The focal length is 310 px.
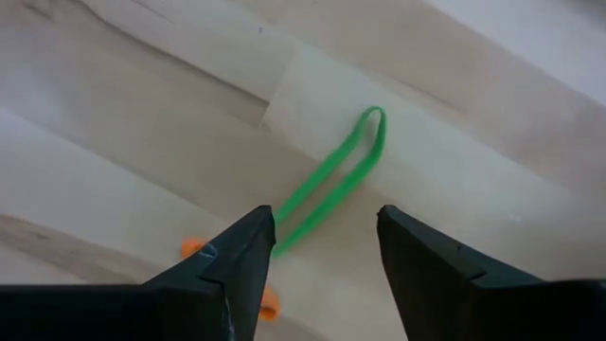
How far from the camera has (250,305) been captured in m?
0.075

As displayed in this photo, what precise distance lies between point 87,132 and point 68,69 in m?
0.028

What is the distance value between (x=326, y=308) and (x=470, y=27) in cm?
14.7

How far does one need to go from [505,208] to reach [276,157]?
0.112 meters

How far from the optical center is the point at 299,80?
5.46 inches

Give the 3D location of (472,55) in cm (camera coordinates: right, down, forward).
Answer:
(7.9, -5.3, 14.1)

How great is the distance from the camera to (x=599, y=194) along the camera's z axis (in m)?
0.148

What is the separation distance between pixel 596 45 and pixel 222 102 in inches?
6.92

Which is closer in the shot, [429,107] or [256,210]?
[256,210]

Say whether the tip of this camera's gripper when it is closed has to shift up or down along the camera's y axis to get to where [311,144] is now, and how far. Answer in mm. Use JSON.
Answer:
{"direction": "up", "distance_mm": 30}

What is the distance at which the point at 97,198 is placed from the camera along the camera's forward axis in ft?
0.452

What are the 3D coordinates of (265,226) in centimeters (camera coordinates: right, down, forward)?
(-1.0, 1.7, 8.9)

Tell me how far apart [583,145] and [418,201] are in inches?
3.34

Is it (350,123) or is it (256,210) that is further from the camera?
(350,123)

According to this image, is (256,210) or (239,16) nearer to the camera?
(256,210)

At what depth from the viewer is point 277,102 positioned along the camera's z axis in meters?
0.139

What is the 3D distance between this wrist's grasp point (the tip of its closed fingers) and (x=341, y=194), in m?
0.034

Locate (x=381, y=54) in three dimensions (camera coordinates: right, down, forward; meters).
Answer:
(0.037, -0.052, 0.139)

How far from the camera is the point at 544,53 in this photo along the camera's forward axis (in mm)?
142

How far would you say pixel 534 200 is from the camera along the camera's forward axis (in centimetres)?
14.7

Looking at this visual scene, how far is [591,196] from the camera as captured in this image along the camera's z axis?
148 millimetres

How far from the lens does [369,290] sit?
146mm

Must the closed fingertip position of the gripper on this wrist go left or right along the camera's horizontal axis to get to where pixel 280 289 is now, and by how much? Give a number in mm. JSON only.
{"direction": "left", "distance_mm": 20}

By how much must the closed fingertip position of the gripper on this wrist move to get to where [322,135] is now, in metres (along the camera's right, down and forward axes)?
(-0.001, -0.034, 0.031)

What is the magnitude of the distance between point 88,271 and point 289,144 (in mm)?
109
